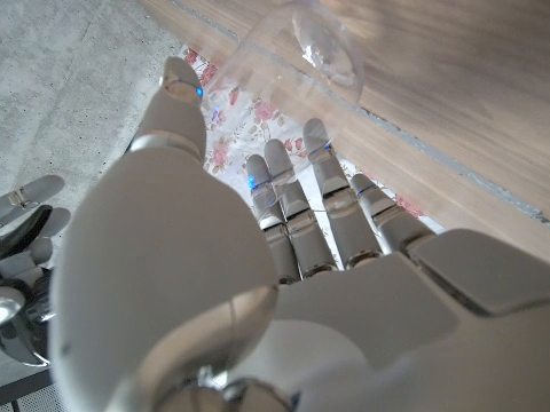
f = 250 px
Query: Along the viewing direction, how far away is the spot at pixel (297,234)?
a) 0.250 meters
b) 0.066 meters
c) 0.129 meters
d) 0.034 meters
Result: c
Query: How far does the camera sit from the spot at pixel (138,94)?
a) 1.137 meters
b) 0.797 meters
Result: b
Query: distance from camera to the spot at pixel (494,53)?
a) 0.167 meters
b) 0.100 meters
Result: b
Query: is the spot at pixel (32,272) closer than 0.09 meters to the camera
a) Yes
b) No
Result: b
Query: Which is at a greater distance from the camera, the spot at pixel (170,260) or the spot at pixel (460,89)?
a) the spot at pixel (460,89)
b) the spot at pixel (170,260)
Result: a
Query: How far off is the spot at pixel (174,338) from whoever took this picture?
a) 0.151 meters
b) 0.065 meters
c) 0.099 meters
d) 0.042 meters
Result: d
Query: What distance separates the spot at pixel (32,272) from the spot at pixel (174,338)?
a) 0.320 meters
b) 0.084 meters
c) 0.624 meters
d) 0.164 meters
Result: d
